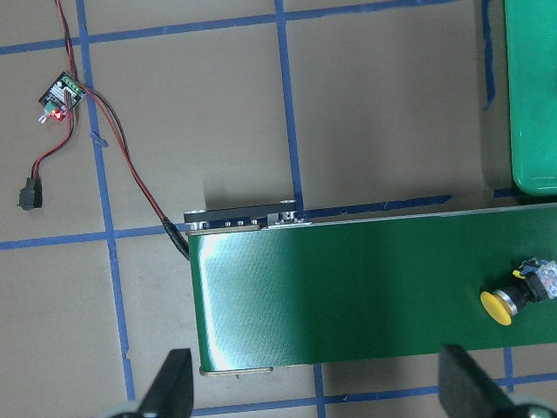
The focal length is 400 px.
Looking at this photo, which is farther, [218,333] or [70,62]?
[70,62]

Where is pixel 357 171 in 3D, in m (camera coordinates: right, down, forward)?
(0.094, -0.048, 0.496)

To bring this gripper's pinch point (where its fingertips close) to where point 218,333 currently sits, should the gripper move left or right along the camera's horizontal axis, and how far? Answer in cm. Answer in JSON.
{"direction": "left", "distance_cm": 8.0}

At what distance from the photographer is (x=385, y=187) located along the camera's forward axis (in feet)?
1.629

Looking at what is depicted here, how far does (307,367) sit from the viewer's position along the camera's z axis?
0.512m

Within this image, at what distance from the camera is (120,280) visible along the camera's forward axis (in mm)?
508

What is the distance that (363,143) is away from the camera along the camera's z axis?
0.493 metres

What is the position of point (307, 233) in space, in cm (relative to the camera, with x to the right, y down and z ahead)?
(2.8, 2.5, 42.6)

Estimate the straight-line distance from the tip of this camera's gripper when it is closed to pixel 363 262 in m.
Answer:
0.276

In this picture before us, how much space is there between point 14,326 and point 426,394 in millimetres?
533

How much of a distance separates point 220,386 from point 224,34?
437mm

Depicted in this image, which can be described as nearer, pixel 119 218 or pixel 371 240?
pixel 371 240

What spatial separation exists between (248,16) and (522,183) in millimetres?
379

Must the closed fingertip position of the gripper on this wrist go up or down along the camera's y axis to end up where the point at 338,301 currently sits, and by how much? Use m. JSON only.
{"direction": "down", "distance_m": 0.040}

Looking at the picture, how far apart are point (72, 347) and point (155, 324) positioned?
111 millimetres

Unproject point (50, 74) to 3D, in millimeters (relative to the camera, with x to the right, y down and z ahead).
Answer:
(-281, -166, 492)

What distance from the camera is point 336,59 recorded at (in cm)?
48.7

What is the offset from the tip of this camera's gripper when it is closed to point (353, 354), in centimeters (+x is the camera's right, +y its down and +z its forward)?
(6.6, 9.7, 27.2)

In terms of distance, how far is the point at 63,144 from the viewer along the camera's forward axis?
49.7 centimetres

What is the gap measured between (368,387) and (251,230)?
0.263m

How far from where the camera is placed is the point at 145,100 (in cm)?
49.3

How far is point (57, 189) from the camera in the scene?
1.645 feet

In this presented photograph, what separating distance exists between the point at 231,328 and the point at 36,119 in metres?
0.350

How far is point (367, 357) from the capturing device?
1.420 feet
